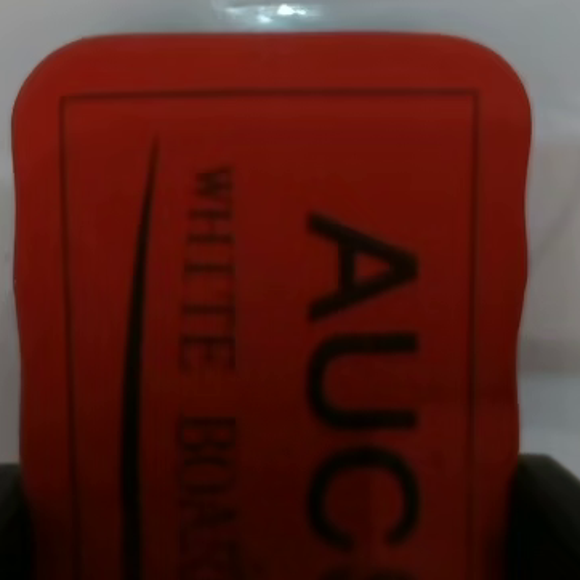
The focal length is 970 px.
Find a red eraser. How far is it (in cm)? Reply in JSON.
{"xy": [268, 330], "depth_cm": 10.2}
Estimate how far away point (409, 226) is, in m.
0.101
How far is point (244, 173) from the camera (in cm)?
10.0
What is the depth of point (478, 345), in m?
0.102
